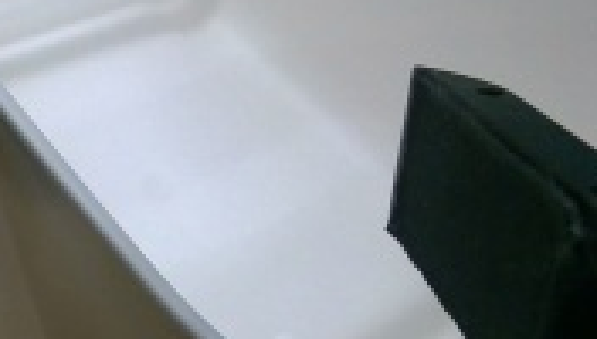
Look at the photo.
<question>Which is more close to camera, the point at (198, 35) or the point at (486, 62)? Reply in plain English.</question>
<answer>Going with the point at (486, 62).</answer>
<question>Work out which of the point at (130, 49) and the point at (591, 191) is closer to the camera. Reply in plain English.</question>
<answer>The point at (591, 191) is in front.</answer>
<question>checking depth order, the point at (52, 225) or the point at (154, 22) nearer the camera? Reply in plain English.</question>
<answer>That's the point at (52, 225).</answer>
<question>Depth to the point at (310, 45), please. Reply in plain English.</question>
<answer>The camera is 30.2 cm from the point at (310, 45).</answer>
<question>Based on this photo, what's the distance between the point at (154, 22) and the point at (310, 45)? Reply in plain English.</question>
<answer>Looks like 6.6 cm.</answer>
